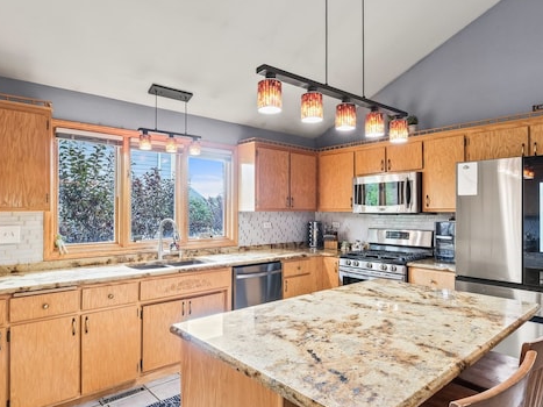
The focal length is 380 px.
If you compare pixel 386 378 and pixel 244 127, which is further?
pixel 244 127

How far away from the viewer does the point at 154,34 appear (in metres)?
2.87

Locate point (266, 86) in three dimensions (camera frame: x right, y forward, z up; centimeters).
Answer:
(-2, 162, 51)

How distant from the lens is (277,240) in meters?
4.84

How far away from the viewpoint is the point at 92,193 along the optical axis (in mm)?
3466

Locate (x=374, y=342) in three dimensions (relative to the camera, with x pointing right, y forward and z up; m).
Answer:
(0.38, 1.38, -0.51)

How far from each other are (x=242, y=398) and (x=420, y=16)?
3.64 m

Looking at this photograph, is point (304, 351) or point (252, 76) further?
point (252, 76)

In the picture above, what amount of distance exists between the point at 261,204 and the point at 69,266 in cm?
201

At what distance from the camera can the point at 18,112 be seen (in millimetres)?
2679

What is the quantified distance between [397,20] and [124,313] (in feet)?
11.5

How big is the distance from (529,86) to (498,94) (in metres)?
0.26

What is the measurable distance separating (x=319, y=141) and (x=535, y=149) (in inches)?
104

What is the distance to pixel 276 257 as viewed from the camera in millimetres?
3951

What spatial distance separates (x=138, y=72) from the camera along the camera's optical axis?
3.21m

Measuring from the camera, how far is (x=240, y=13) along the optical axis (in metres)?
2.89

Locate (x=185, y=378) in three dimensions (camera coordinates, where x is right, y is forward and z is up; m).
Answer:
(-0.36, 1.57, -0.73)

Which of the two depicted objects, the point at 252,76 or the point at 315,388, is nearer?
the point at 315,388

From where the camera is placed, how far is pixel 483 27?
3758 mm

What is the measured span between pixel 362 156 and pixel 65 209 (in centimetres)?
309

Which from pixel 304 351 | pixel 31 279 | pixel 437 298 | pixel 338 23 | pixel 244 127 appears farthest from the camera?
pixel 244 127

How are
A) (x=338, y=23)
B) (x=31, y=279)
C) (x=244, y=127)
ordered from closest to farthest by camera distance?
(x=31, y=279) → (x=338, y=23) → (x=244, y=127)

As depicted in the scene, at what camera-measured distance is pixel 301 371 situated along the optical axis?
113 centimetres
